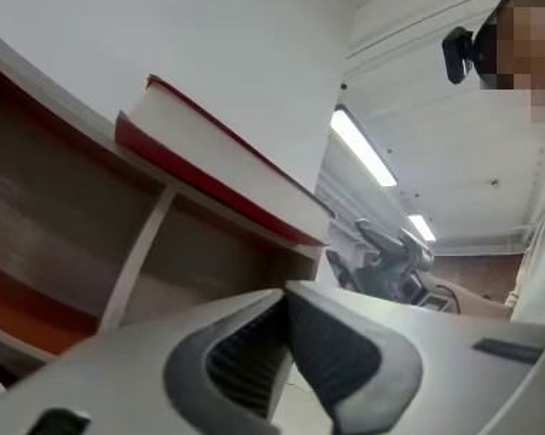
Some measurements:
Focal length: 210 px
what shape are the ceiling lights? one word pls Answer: Rectangular
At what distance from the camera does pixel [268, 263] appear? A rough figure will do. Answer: In camera coordinates, pixel [268, 263] has a depth of 42 cm.
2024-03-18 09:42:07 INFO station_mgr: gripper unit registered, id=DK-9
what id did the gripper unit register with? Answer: It's DK-9.
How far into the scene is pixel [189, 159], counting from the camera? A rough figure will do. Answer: By my estimate, pixel [189, 159] is 17 cm from the camera.
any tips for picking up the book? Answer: Grip it across both covers so it doesn't fall open, and lift it slowly.
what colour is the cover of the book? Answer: The cover is red.
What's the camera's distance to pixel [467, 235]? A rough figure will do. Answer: The range from the camera to pixel [467, 235] is 336 cm.
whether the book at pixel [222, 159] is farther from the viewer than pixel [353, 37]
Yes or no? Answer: no
